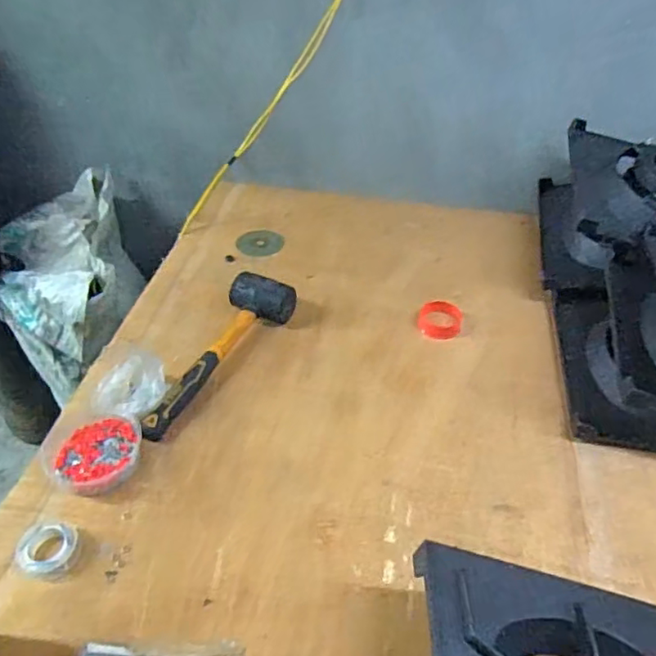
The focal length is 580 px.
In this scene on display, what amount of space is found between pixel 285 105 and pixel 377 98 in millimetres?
178

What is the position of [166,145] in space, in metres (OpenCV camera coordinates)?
(-0.344, -0.389, 1.233)

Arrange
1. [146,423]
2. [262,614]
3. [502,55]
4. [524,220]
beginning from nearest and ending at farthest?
[262,614] → [146,423] → [502,55] → [524,220]

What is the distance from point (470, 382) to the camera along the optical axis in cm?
82.9

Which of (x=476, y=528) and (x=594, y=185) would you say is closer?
(x=476, y=528)

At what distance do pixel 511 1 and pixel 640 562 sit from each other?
0.87 meters

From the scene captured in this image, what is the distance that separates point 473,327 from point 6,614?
0.70 meters

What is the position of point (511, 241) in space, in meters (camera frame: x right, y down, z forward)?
(0.348, -0.163, 1.098)

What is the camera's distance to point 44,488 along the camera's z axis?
0.69 m

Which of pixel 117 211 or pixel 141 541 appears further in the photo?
pixel 117 211

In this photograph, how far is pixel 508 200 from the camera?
3.738 feet

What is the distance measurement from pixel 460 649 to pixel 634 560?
0.30m

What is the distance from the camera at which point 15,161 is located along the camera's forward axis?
1271 millimetres

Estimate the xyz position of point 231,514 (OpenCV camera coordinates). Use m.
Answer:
(-0.111, 0.216, 0.669)

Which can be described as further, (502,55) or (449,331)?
(502,55)

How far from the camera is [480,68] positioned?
104.2cm

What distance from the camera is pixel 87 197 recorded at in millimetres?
1222

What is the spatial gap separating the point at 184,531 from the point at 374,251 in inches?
23.77

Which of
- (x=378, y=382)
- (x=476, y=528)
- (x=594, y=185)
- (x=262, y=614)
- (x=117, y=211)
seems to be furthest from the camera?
(x=117, y=211)

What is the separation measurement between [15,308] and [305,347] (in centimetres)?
68.2

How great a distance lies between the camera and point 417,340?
882 millimetres

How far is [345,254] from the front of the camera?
105.4 cm

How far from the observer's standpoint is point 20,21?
3.581 ft
